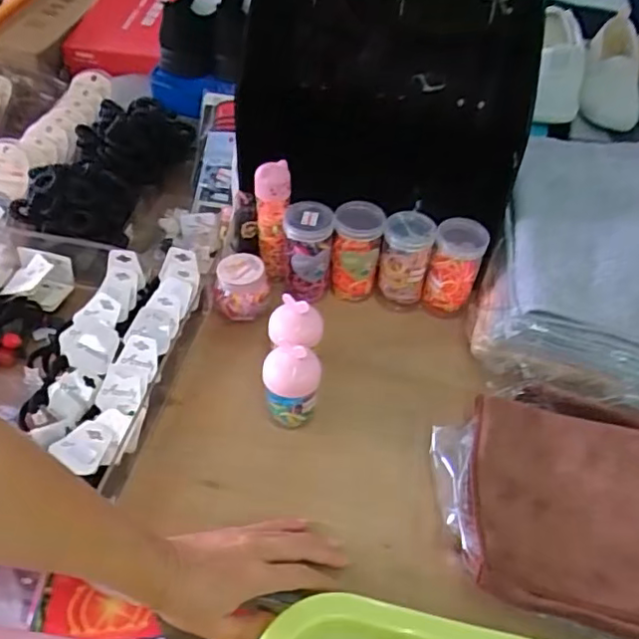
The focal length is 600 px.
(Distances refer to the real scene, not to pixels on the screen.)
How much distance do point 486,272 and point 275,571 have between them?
1.368 ft

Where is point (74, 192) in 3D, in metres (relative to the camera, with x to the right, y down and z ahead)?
(-0.280, -0.145, 0.690)

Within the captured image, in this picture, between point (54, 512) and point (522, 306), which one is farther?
point (522, 306)

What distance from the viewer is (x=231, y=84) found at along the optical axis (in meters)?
0.836

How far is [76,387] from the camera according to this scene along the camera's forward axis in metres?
0.582

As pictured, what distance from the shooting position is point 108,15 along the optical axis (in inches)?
38.86

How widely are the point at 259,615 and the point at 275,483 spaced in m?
0.117

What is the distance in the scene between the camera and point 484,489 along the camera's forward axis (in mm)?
517

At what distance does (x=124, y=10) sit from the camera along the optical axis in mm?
989

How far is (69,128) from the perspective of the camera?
817 millimetres

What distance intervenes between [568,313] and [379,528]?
262 mm

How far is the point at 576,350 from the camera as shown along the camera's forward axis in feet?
1.933

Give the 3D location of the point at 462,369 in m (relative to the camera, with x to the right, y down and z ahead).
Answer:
(0.154, 0.054, 0.651)

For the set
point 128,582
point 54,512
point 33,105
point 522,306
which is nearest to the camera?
point 54,512

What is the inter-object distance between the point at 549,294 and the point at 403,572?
0.925 ft

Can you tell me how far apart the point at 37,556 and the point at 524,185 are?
585 millimetres

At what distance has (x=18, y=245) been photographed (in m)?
0.705

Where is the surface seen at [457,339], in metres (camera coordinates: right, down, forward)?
(0.156, 0.023, 0.683)

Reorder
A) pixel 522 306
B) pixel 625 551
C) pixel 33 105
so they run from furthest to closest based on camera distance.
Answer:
pixel 33 105
pixel 522 306
pixel 625 551

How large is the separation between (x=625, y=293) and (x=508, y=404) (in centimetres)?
15.9

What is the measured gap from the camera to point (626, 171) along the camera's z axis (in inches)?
28.31

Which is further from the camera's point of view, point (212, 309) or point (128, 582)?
point (212, 309)

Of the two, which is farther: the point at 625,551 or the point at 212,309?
the point at 212,309
